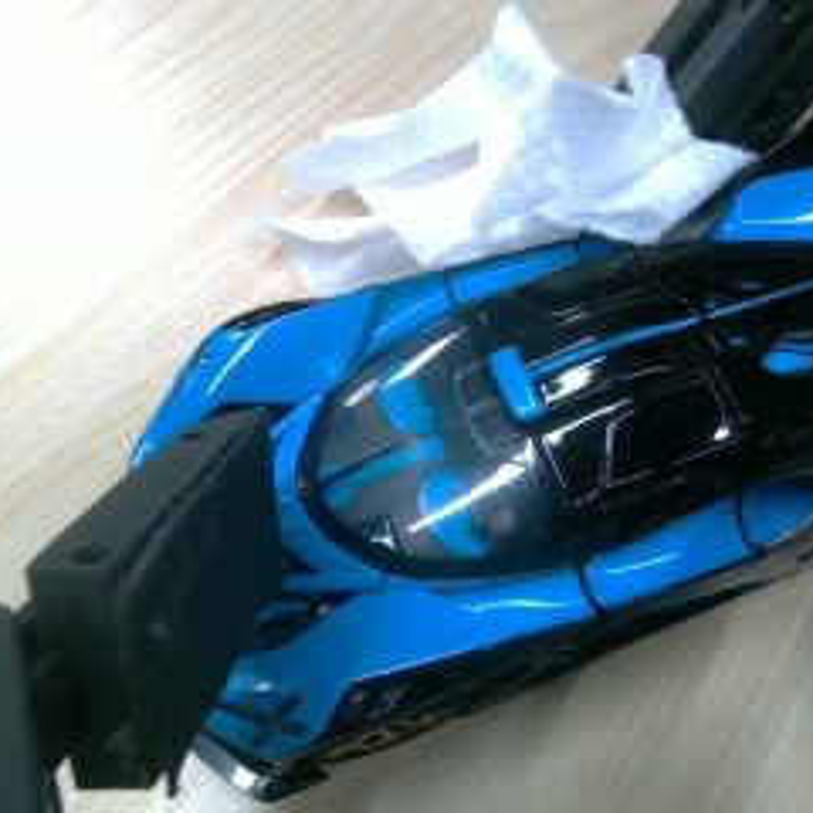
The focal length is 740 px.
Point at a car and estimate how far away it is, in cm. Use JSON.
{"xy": [560, 411], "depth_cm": 9.1}
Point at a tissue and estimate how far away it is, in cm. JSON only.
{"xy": [530, 157], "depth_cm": 11.6}
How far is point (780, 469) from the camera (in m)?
0.092
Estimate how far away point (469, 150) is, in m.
0.141
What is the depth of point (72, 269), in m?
0.153
